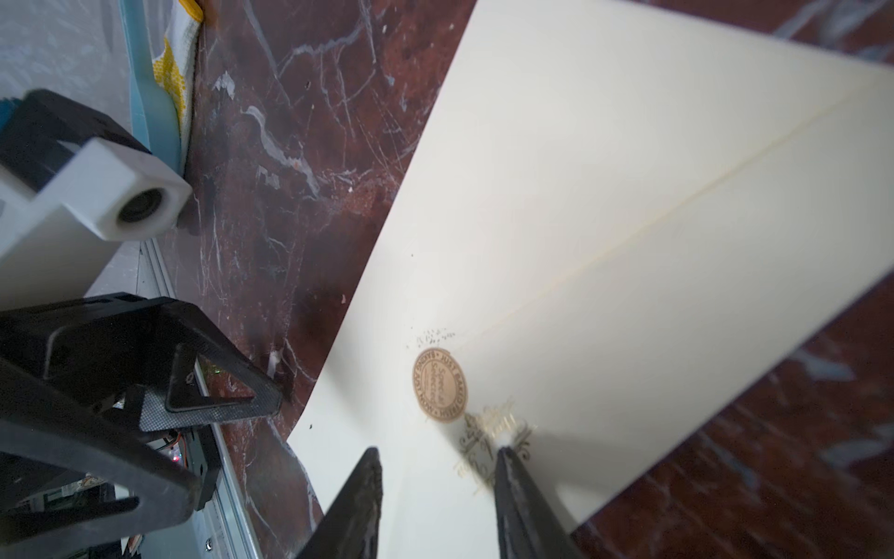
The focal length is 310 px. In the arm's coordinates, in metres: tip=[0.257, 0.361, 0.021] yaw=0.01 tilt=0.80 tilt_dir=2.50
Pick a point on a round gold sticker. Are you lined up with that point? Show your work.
Round gold sticker: at (439, 381)
Spot straight below the gripper: (465, 442)
Offset right in the picture ≈ -0.012 m
Offset up in the picture ≈ 0.016 m
Picture right, in the arm's axes = (cos(yaw), sin(yaw)) = (cos(0.01), sin(0.01)) = (1.000, 0.010)
Picture up, in the arm's axes = (-sin(yaw), cos(yaw)) = (-0.010, 1.000)
Move = offset right · picture right + offset up · picture up = -0.012 · (1.000, 0.010) + 0.016 · (-0.010, 1.000) = (-0.012, 0.016) m
Goal = tip + move = (0.257, 0.361) + (-0.012, 0.016) = (0.245, 0.377) m
Length of the move = √((-0.012)² + 0.016²) = 0.02000 m
Lined up (within 0.02 m)? 0.02000 ≥ 0.02, so no
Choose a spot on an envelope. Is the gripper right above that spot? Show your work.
Envelope: at (640, 214)
Spot straight below the gripper: (465, 442)
Offset right in the picture ≈ 0.050 m
Offset up in the picture ≈ 0.066 m
Picture right, in the arm's axes = (cos(yaw), sin(yaw)) = (cos(0.01), sin(0.01)) = (1.000, 0.010)
Picture up, in the arm's axes = (-sin(yaw), cos(yaw)) = (-0.010, 1.000)
Move = offset right · picture right + offset up · picture up = 0.050 · (1.000, 0.010) + 0.066 · (-0.010, 1.000) = (0.049, 0.067) m
Goal = tip + move = (0.257, 0.361) + (0.049, 0.067) = (0.306, 0.428) m
Length of the move = √(0.049² + 0.067²) = 0.083 m
Lined up (within 0.02 m)? 0.083 ≥ 0.02, so no
